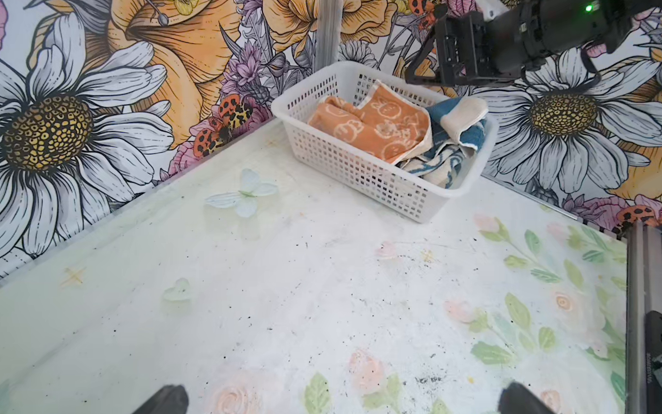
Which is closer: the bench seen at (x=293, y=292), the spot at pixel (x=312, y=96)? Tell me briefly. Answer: the bench seen at (x=293, y=292)
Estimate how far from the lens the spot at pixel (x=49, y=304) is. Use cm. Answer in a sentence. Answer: Its depth is about 40.6cm.
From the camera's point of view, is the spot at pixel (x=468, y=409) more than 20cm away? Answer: Yes.
